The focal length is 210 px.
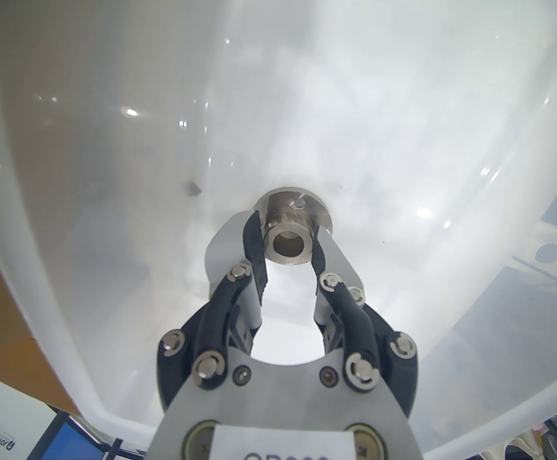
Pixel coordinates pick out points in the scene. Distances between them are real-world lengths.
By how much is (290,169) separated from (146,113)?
0.286ft

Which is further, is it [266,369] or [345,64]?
[345,64]

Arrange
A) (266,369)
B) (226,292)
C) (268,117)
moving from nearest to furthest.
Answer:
(266,369)
(226,292)
(268,117)

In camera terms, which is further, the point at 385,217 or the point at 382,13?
the point at 385,217

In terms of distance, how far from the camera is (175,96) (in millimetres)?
111

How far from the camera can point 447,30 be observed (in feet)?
0.293

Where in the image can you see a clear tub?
[57,331]

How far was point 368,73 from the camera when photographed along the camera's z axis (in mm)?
102

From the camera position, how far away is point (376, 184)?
13.0cm

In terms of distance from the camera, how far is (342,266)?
10.3 cm

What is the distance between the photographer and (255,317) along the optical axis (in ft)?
0.329

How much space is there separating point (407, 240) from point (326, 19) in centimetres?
14.0

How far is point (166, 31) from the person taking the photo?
9.7cm

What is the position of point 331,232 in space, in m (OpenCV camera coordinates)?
(0.040, 0.001, 0.146)

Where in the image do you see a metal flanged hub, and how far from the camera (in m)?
(293, 218), 0.131 m

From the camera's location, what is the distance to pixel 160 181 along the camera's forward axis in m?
0.130

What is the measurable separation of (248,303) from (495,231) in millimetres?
176

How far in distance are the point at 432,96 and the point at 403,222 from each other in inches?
2.95

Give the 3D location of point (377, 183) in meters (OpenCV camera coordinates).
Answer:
(0.065, -0.031, 0.129)
